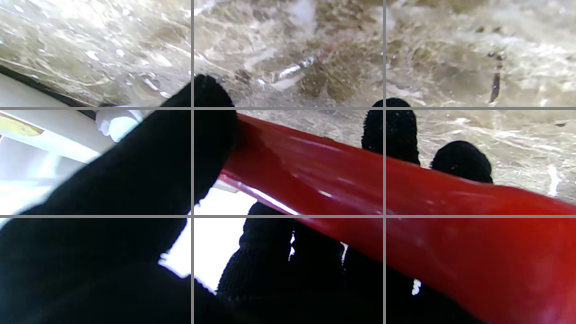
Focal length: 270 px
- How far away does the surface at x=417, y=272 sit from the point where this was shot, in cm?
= 7.3
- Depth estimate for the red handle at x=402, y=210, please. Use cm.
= 7.2
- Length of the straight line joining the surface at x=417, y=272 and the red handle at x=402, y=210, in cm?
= 1.8
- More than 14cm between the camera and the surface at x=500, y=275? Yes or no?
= No.
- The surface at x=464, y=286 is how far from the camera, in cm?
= 6.6
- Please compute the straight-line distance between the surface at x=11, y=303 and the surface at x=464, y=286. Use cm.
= 9.1
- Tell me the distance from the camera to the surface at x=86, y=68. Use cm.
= 19.0
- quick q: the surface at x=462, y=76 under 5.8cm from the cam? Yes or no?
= No.
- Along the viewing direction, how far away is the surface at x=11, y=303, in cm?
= 4.5
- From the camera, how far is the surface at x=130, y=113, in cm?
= 25.0
